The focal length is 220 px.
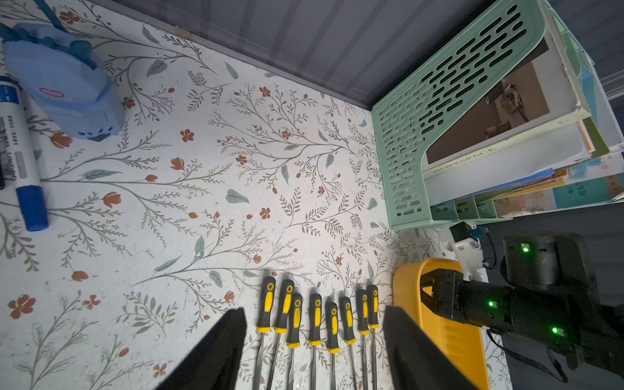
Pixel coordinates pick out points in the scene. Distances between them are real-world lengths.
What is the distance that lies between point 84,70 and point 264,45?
0.26 m

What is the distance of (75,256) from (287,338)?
0.802ft

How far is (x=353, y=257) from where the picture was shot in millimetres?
372

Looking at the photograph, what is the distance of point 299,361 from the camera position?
291 millimetres

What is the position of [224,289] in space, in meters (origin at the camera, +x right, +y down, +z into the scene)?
(-0.106, 0.108, 0.268)

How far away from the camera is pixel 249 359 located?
26.4cm

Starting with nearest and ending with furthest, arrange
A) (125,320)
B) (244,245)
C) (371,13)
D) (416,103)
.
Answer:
(125,320)
(244,245)
(371,13)
(416,103)

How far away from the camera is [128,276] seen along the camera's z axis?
0.23 metres

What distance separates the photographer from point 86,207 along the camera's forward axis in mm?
224

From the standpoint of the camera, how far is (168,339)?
23.1cm

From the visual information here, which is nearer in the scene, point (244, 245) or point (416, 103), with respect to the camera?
point (244, 245)

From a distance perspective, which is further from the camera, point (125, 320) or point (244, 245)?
point (244, 245)

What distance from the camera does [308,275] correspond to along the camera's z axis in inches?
12.85

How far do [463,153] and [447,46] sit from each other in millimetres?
164

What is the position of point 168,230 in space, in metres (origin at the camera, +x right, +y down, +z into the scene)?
(-0.166, 0.039, 0.254)

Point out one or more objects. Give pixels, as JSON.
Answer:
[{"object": "blue marker", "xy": [23, 162]}]

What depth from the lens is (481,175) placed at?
330mm

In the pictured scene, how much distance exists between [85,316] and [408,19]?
524 millimetres
